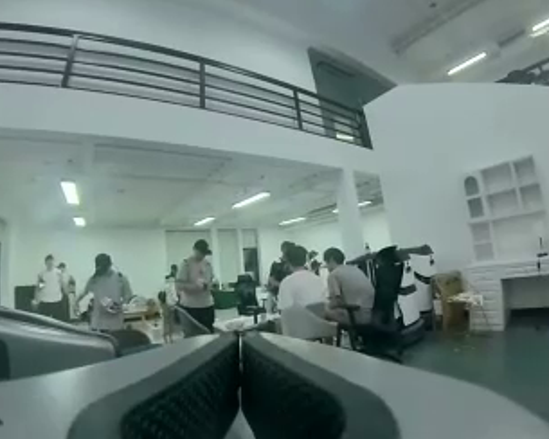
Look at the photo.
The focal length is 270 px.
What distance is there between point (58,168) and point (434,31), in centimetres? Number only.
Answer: 887.5
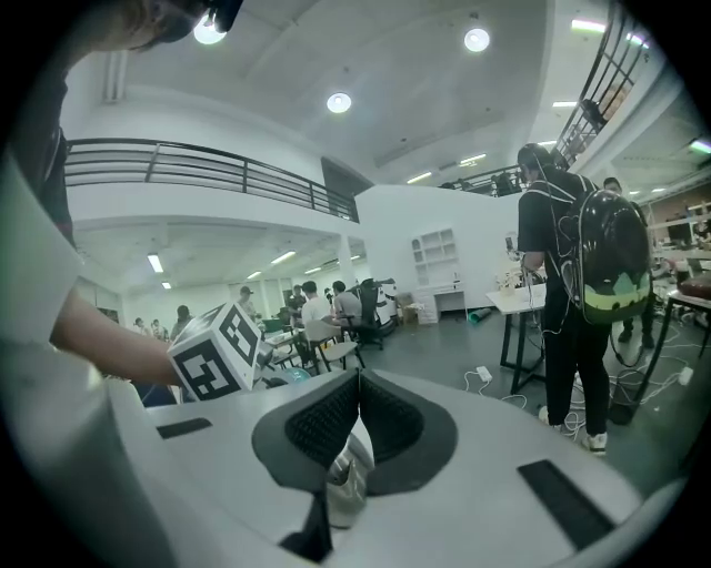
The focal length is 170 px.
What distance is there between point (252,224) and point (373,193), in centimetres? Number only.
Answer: 355.5
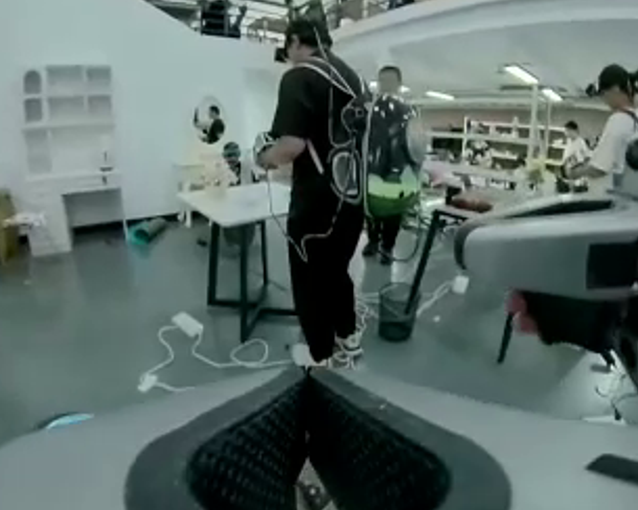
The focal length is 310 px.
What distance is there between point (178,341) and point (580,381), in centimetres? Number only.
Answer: 234.1
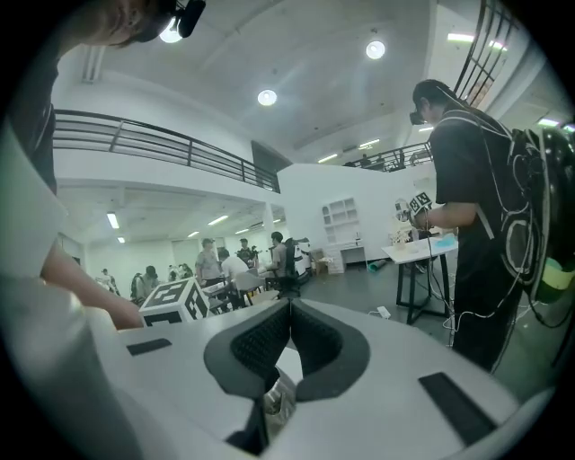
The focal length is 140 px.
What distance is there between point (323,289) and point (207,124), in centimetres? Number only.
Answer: 551.9
